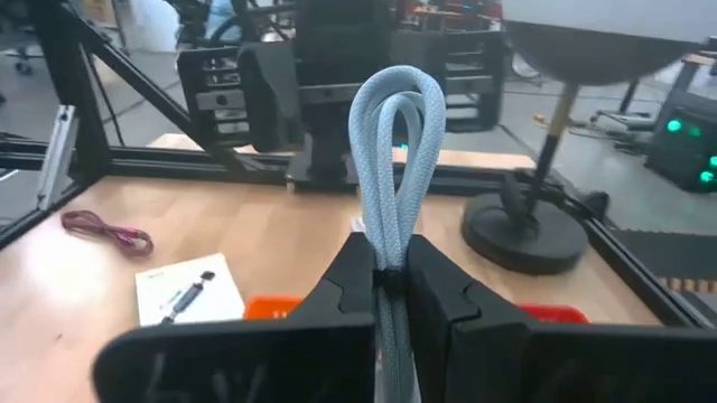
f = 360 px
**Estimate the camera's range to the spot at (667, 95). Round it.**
122 inches.

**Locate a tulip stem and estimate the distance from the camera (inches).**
Not in this picture.

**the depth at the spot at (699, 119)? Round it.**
105 inches.

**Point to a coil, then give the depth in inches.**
(390, 263), 4 inches

